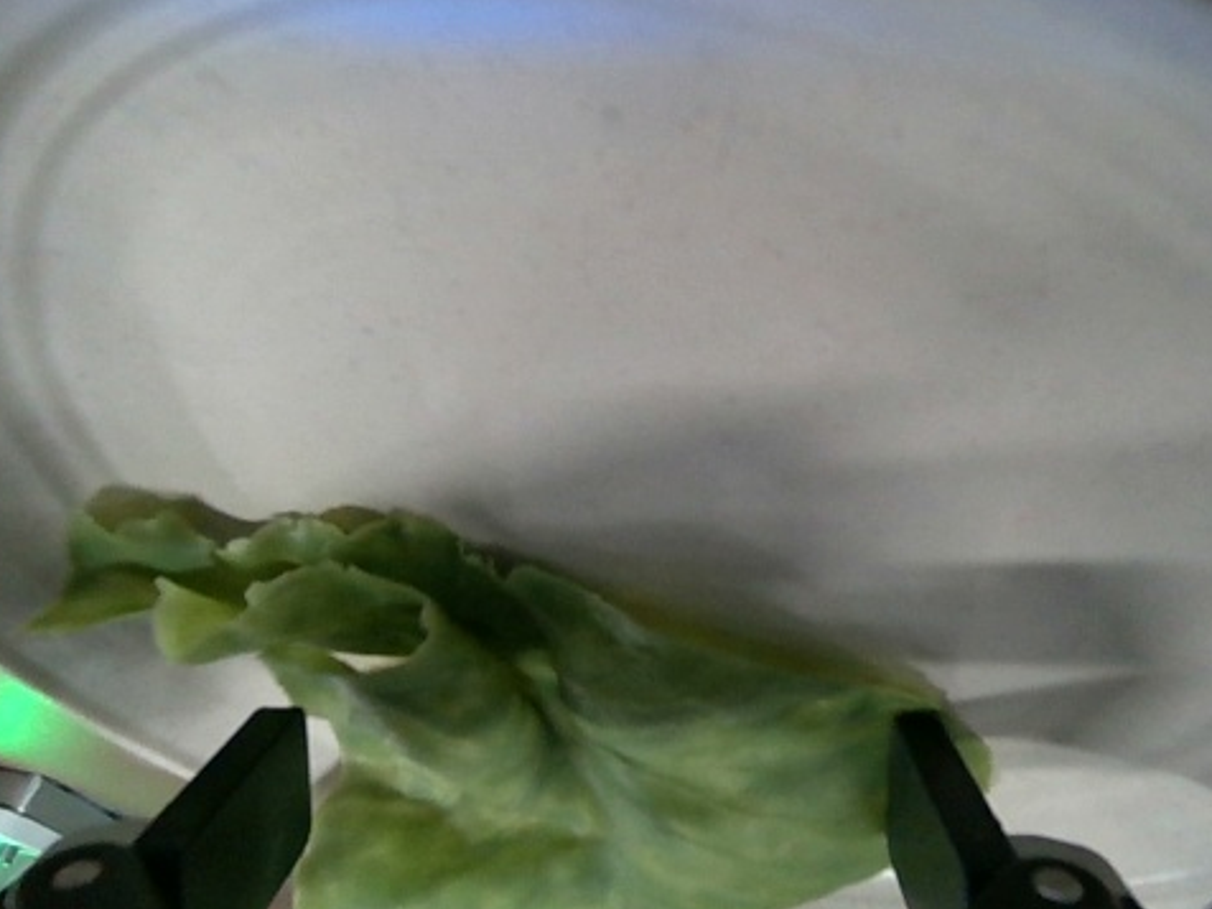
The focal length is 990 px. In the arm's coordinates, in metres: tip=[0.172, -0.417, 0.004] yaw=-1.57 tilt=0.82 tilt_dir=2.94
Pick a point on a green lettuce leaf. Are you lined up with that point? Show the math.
Green lettuce leaf: at (551, 749)
Where the gripper would land if lowered vertically: (600, 763)
Gap right in the image ~ -0.004 m
Gap up in the image ~ 0.023 m
Image right, in the arm's axes = (cos(yaw), sin(yaw)) = (cos(-1.57), sin(-1.57)) = (0.001, -1.000)
Image up, in the arm's axes = (-sin(yaw), cos(yaw)) = (1.000, 0.001)
Move = gap right * image right + gap up * image up = -0.004 * (0.001, -1.000) + 0.023 * (1.000, 0.001) = (0.023, 0.004) m
Goal = tip + move = (0.172, -0.417) + (0.023, 0.004) = (0.195, -0.413) m
Distance to move = sqrt(0.023**2 + 0.004**2) = 0.023 m
Lined up (within 0.02 m)? 0.023 >= 0.02, so no
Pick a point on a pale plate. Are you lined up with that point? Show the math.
Pale plate: at (729, 227)
Where the gripper would land if lowered vertically: (600, 763)
Gap right in the image ~ 0.016 m
Gap up in the image ~ 0.114 m
Image right, in the arm's axes = (cos(yaw), sin(yaw)) = (cos(-1.57), sin(-1.57)) = (0.001, -1.000)
Image up, in the arm's axes = (-sin(yaw), cos(yaw)) = (1.000, 0.001)
Move = gap right * image right + gap up * image up = 0.016 * (0.001, -1.000) + 0.114 * (1.000, 0.001) = (0.114, -0.016) m
Goal = tip + move = (0.172, -0.417) + (0.114, -0.016) = (0.286, -0.433) m
Distance to move = sqrt(0.114**2 + (-0.016)**2) = 0.115 m
Lined up (within 0.02 m)? 0.115 >= 0.02, so no
